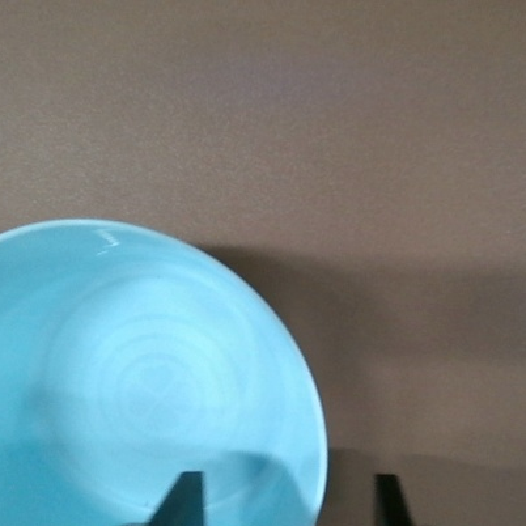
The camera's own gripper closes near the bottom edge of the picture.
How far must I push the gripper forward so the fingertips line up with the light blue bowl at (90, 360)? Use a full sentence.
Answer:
In the pointing direction, the distance still to close between the jaws and the light blue bowl is 1.1 centimeters.
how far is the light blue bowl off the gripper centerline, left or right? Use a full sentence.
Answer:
The horizontal offset in the image from the tool tip to the light blue bowl is 6.8 centimeters left.
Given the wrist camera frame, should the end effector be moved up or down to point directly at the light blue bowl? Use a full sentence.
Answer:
In the wrist camera image, pointing straight at the light blue bowl requires the gripper to move up.
